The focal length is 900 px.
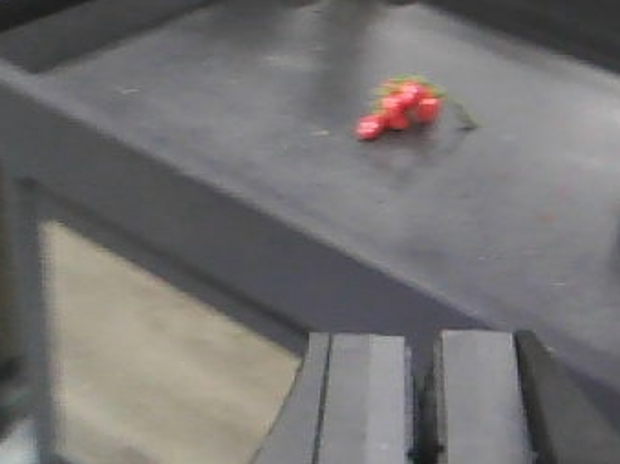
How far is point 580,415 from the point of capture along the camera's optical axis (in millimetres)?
101

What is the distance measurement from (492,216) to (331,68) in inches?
12.04

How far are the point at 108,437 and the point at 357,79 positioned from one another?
21.58 inches

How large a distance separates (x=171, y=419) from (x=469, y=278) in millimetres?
461

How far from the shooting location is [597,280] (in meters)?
0.776

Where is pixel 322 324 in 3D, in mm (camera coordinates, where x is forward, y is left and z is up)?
(737, -11, -74)

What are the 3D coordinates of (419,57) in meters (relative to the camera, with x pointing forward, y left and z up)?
(1.080, -0.133, 0.214)

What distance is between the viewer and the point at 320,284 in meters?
0.713

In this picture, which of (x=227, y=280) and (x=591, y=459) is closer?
(x=591, y=459)

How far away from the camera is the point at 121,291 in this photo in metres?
1.014

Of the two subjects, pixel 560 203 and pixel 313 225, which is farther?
pixel 560 203

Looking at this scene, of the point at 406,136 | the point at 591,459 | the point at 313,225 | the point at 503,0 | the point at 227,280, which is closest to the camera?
the point at 591,459

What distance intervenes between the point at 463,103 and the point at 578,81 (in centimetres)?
17.6

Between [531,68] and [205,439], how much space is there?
1.918ft

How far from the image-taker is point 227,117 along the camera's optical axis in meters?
0.938

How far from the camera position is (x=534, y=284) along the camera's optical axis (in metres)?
0.767

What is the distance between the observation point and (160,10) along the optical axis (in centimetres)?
109.4

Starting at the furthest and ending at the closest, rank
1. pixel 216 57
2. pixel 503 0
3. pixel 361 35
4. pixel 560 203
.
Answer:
pixel 503 0
pixel 361 35
pixel 216 57
pixel 560 203

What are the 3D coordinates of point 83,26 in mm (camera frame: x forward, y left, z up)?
(1021, 250, 229)

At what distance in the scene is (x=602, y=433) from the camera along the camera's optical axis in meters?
0.099

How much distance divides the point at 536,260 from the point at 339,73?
1.179ft

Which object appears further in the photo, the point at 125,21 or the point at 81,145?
the point at 125,21

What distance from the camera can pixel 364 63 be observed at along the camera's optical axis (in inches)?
41.70
